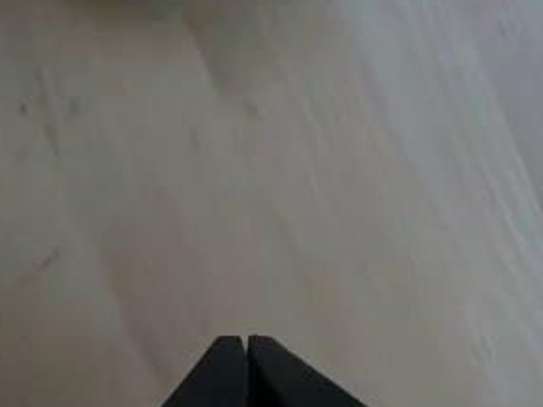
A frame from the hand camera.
How long would a straight line from point x=527, y=233 to point x=421, y=14 be in cm? Answer: 7.2
Point x=62, y=190 closer than 30 centimeters to the lens? Answer yes or no. Answer: yes
I'd like the distance from the camera to point x=421, y=14. Answer in cm. Answer: 19.0
Please report the distance between the lens and point x=192, y=250. Answer in cm. Answer: 14.3
what is distance of point x=527, y=233 to the camera
Answer in cm. Answer: 19.3
What's farther from the viewpoint: point x=160, y=17 or point x=436, y=139? Answer: point x=436, y=139
